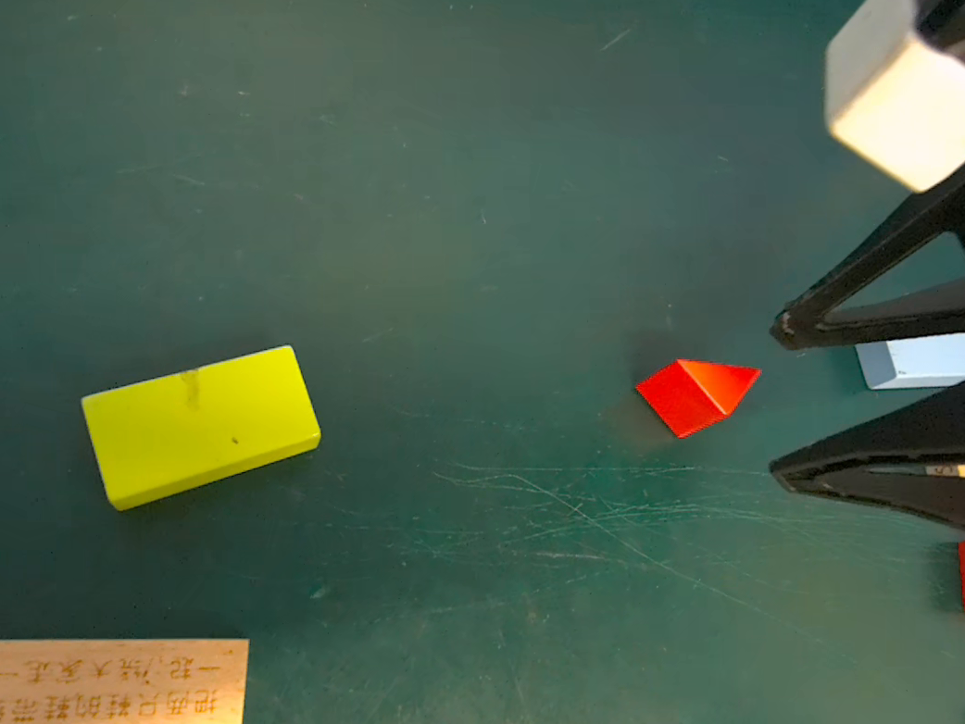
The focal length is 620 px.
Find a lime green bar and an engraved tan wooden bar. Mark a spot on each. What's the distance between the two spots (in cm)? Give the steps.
Lime green bar: pixel (205, 427), depth: about 18.2 cm
Engraved tan wooden bar: pixel (80, 695), depth: about 15.9 cm
Offset in the image plane: about 6.6 cm
Depth offset = 18.2 - 15.9 = 2.3 cm
Total distance = sqrt(offset in the image plane^2 + depth offset^2) = sqrt(6.6^2 + 2.3^2) = 7.0 cm
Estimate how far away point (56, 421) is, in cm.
17.8
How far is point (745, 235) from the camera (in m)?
0.28
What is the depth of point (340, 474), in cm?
19.6
